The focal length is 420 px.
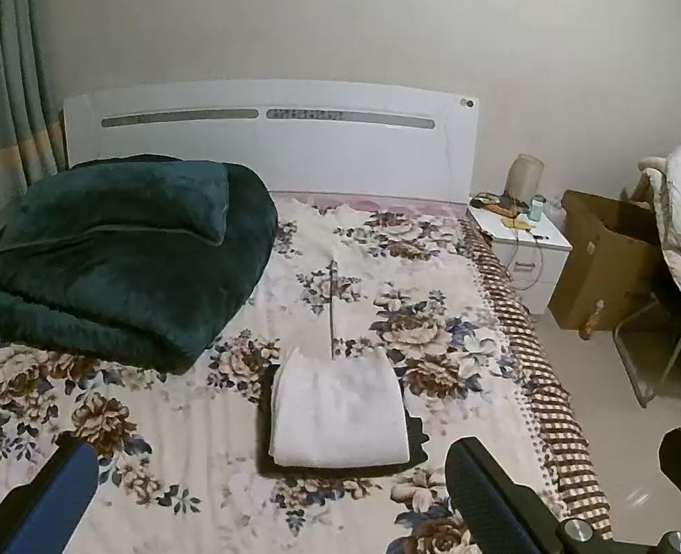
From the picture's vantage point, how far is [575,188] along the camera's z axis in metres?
1.801

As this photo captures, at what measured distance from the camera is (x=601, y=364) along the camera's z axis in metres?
1.651

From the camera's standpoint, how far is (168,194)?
103.7 cm

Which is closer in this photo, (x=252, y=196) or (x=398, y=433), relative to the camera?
(x=398, y=433)

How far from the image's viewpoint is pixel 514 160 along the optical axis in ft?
5.630

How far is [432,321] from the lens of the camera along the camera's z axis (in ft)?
3.461

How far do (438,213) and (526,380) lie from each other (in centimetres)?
82.7

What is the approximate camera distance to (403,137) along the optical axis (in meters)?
1.589

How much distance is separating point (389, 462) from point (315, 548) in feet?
0.630

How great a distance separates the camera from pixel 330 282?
1.162 meters

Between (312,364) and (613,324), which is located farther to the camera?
(613,324)

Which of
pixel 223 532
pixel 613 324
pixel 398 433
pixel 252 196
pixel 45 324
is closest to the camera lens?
pixel 223 532

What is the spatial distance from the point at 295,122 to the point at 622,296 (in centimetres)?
164.2

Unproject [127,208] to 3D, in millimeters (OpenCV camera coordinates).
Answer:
(-540, -187, 978)

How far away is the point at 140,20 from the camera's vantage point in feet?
4.178

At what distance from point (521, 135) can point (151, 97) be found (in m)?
1.534

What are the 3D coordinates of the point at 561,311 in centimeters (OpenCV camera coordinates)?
(106.8, 14.0, 182.3)

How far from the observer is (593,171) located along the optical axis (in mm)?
1751

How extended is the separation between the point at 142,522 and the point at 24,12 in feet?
5.833

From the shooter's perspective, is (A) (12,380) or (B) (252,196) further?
(B) (252,196)

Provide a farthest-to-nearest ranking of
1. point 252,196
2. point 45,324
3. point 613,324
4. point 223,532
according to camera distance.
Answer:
point 613,324 > point 252,196 > point 45,324 > point 223,532

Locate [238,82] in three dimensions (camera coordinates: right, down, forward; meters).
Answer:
(-0.358, -0.750, 1.459)

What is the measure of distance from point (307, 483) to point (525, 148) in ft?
5.339
